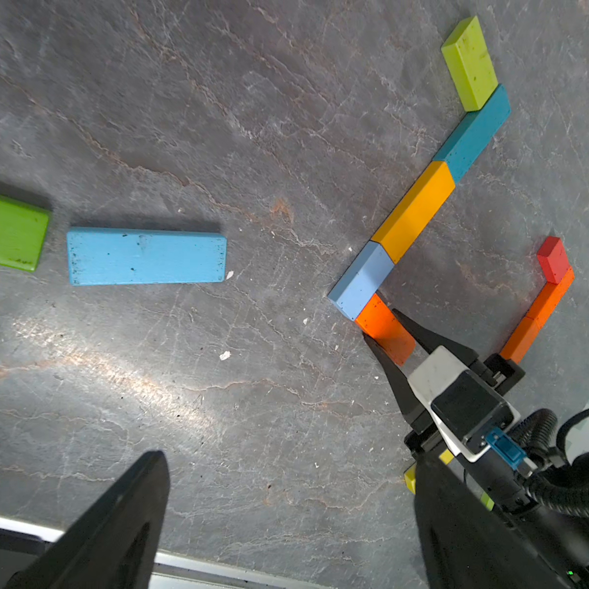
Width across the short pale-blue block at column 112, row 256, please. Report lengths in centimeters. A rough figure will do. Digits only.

3

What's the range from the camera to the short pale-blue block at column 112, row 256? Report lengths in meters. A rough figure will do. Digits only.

0.19

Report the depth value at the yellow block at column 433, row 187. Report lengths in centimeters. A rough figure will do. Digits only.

29

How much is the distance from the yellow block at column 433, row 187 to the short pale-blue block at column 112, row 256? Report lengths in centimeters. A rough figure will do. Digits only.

26

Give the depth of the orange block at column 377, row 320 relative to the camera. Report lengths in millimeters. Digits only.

301

